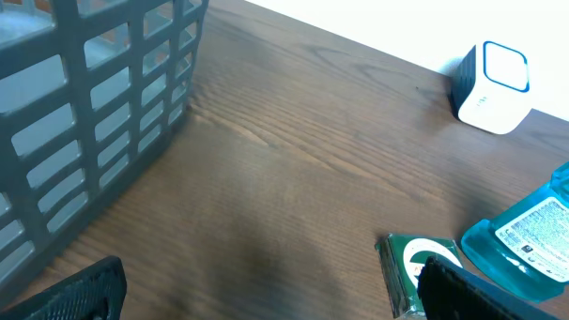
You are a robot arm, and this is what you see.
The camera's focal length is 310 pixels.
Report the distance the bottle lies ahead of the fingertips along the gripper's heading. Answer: around 12.6 centimeters
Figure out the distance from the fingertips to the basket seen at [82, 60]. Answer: around 10.7 centimeters
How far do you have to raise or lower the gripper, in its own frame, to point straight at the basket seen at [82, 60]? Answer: 5.7 centimeters up
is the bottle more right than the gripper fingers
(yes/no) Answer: yes
